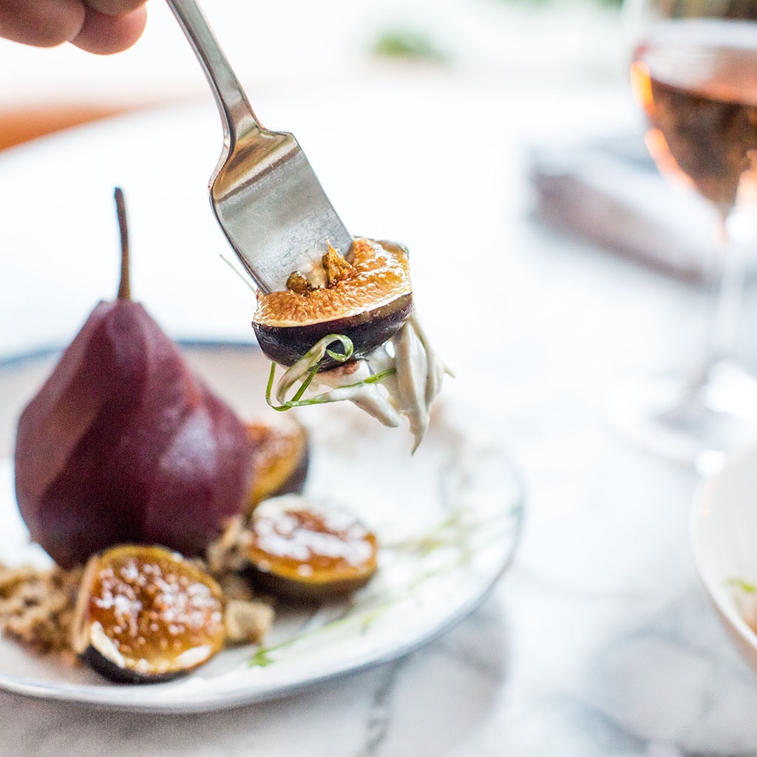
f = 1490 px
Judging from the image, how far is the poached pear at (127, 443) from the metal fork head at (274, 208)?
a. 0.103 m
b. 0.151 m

a.

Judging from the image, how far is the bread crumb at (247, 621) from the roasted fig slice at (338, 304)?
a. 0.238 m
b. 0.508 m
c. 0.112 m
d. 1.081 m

c.

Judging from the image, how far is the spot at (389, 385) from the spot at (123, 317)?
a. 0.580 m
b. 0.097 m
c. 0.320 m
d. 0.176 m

b.

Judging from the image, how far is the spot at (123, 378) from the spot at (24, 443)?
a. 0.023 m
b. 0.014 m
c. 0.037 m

c.

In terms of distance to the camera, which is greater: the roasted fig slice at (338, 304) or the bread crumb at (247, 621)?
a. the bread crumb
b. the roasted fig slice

a.

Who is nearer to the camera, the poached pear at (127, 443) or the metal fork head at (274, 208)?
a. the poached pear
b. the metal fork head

b.

